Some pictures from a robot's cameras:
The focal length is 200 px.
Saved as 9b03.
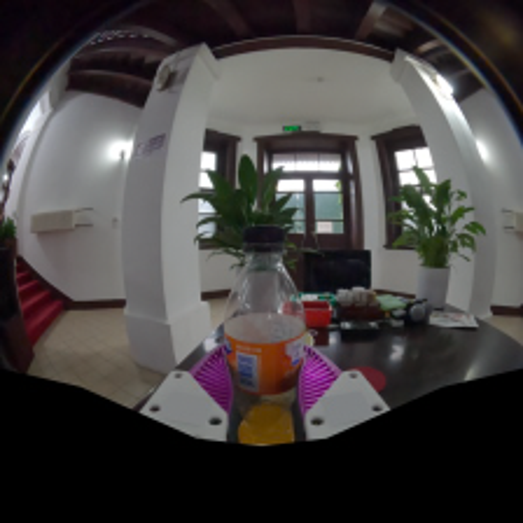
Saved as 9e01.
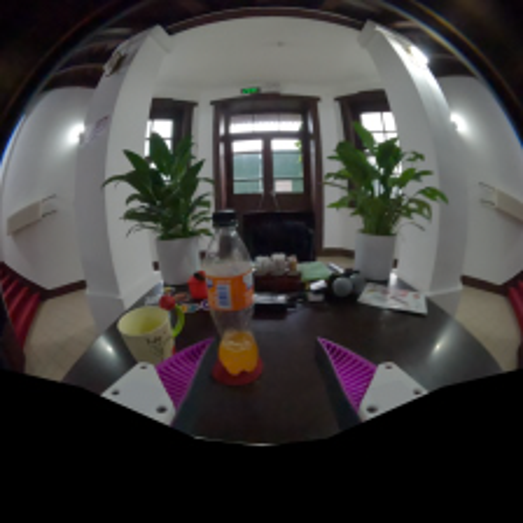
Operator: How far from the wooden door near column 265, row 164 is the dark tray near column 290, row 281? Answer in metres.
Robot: 3.41
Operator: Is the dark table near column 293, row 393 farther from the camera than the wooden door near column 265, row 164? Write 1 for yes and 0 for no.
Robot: 0
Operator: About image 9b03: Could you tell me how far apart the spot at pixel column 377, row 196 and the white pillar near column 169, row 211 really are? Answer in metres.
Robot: 3.30
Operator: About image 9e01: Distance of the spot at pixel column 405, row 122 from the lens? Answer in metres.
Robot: 0.89
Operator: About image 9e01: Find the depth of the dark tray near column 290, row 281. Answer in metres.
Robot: 0.61
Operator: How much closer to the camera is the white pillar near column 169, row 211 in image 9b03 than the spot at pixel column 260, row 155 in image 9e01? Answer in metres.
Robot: 2.23
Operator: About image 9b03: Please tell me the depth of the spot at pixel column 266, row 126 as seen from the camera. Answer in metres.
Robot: 3.43
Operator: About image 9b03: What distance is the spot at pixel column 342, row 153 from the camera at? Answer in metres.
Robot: 3.43
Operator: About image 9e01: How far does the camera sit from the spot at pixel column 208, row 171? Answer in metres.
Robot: 3.31
